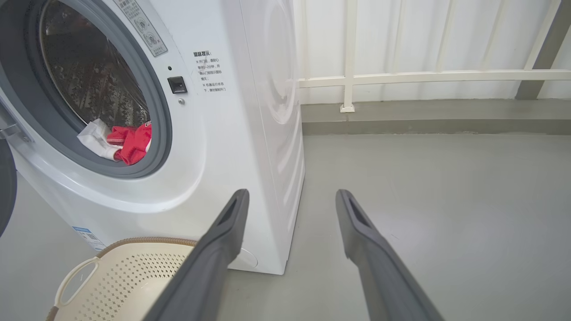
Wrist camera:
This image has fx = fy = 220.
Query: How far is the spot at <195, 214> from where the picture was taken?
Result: 42.3 cm
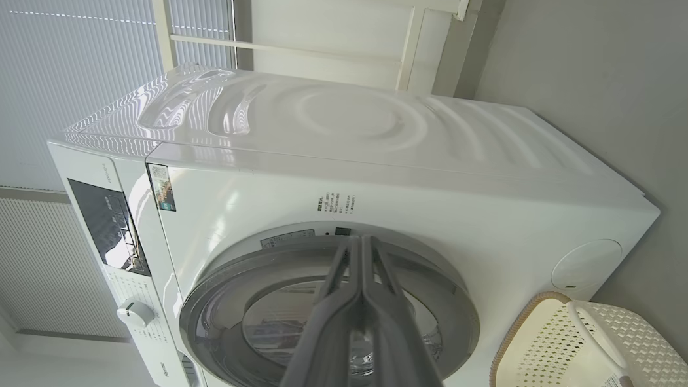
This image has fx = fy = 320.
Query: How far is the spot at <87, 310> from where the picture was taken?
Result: 208.4 cm
